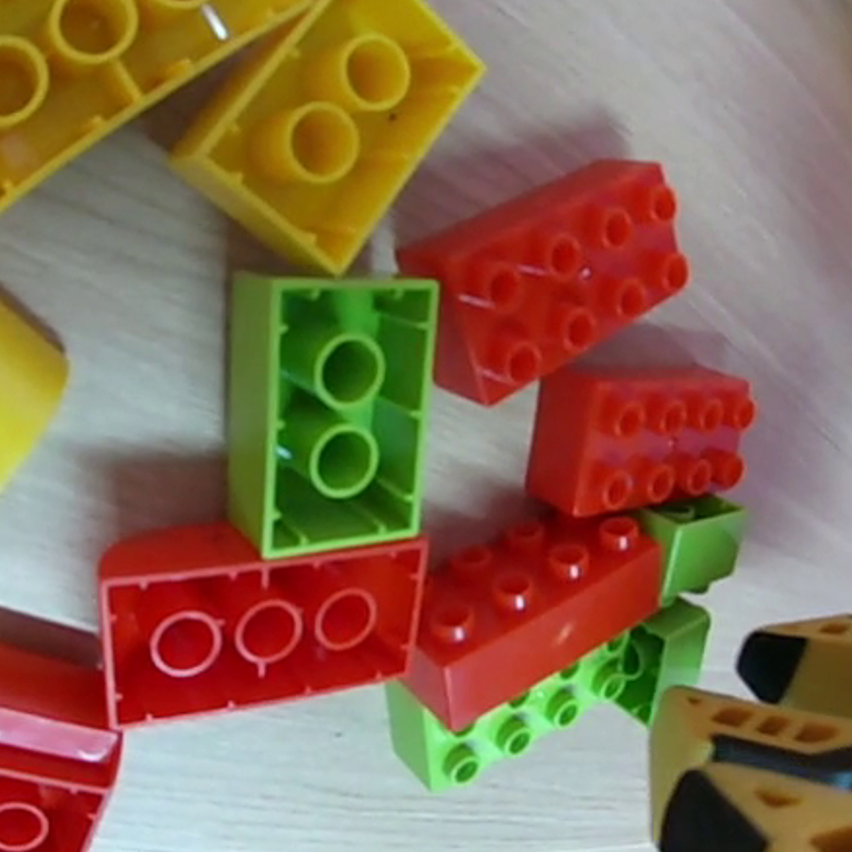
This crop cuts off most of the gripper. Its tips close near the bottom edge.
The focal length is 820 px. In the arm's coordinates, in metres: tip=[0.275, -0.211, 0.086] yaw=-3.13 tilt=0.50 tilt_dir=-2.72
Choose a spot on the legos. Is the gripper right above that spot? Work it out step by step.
Legos: pixel (263, 623)
Where the gripper would land: (182, 618)
Offset right in the image ≈ 0.017 m
Offset up in the image ≈ -0.007 m
Image right, in the arm's axes = (cos(yaw), sin(yaw)) = (cos(-3.13), sin(-3.13)) = (-1.000, -0.012)
Image up, in the arm's axes = (-sin(yaw), cos(yaw)) = (0.012, -1.000)
Move = offset right · image right + offset up · image up = 0.017 · (-1.000, -0.012) + (-0.007) · (0.012, -1.000) = (-0.017, 0.007) m
Goal = tip + move = (0.275, -0.211) + (-0.017, 0.007) = (0.258, -0.204) m
Length of the move = √((-0.017)² + 0.007²) = 0.018 m
Lined up (within 0.02 m)? 0.018 < 0.02, so yes
